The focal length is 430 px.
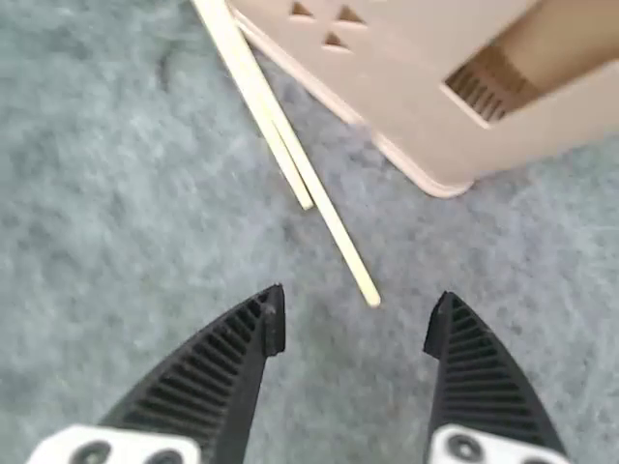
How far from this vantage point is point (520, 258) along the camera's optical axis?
8.18 inches

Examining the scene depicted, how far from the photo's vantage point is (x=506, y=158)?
0.504ft

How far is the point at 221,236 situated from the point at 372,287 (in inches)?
2.58

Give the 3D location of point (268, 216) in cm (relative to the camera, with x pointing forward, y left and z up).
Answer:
(17.6, 2.0, 0.7)

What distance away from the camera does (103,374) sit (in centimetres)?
15.4

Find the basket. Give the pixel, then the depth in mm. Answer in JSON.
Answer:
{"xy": [405, 96], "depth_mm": 157}

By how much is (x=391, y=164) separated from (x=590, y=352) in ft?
0.440

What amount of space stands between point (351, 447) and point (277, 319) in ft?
0.285

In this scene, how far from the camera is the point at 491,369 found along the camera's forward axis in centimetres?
9.6

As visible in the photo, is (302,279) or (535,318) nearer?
(302,279)

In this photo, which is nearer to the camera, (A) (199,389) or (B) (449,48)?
(A) (199,389)

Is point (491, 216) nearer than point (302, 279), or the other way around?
point (302, 279)

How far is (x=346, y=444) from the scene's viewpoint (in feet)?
0.572

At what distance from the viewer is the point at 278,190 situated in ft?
0.584

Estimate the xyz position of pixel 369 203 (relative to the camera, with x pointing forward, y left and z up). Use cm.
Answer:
(18.9, -2.2, 1.3)

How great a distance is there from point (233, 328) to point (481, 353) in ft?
0.197

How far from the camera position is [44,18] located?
161mm

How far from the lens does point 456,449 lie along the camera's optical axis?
0.246ft
